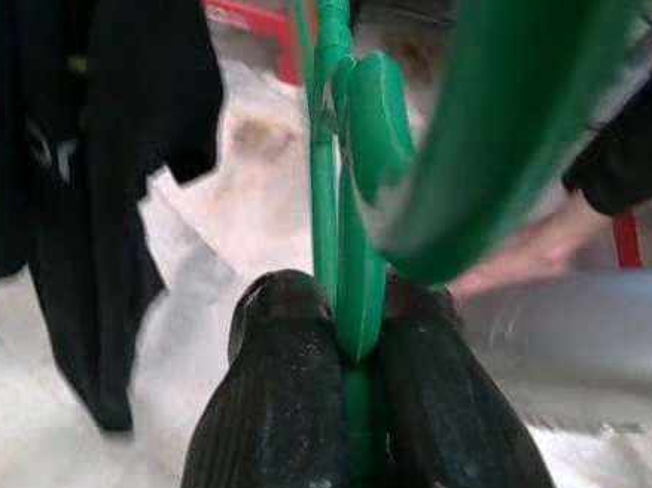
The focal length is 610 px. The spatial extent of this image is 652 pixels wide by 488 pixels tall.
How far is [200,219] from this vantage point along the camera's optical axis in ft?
3.235

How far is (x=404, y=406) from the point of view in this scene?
0.064 metres

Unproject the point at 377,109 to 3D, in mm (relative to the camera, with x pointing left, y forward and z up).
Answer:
(-7, 76, 17)

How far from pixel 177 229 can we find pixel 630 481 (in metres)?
0.909

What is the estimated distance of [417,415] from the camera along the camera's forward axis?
0.063 m

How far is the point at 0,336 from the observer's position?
814mm

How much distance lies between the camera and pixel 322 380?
0.215ft

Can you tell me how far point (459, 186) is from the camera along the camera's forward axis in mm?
62

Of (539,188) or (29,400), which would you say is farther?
(29,400)

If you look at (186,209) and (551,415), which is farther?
(186,209)

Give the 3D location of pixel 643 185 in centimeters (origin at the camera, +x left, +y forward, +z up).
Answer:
(-45.4, 88.1, 8.4)

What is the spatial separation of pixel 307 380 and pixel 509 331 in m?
0.293

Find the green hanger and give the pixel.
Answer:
(338, 275)

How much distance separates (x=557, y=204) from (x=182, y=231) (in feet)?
1.978

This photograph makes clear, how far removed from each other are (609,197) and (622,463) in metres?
0.521

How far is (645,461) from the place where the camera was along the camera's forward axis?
44.00 inches

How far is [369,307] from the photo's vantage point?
0.070 metres

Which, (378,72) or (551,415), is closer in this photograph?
(378,72)
